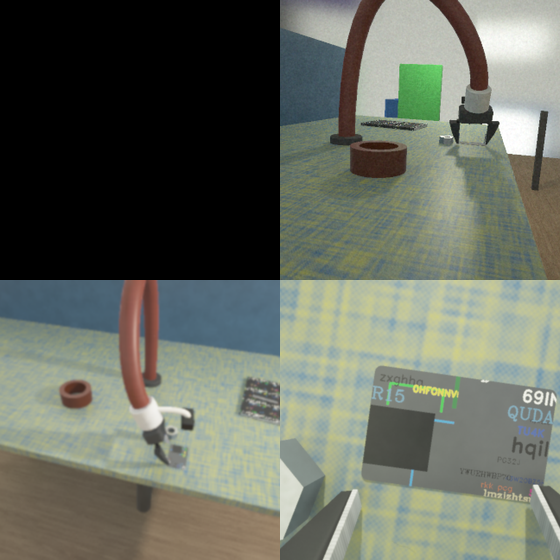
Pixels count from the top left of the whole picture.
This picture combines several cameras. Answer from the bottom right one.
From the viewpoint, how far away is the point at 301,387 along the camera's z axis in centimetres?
12.4

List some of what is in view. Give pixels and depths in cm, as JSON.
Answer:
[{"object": "nut", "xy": [291, 486], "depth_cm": 10.4}, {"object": "card", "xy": [457, 434], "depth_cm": 12.0}]

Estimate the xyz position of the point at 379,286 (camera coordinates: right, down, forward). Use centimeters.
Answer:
(-1.9, -6.2, 12.1)

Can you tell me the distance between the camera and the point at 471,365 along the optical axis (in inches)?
4.70

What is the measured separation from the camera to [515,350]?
118 mm

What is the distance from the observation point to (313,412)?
12.4 centimetres

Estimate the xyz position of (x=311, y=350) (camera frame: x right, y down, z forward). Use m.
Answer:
(-0.050, -0.032, 0.124)

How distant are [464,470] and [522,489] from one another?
29 millimetres

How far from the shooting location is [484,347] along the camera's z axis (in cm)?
11.9

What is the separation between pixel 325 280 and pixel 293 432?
0.07 metres

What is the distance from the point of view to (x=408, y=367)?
12.1 centimetres

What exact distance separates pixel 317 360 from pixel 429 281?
64mm

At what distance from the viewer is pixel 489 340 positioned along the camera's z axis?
0.12 m

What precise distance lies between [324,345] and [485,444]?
8.8 cm

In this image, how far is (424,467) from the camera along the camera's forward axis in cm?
12.1
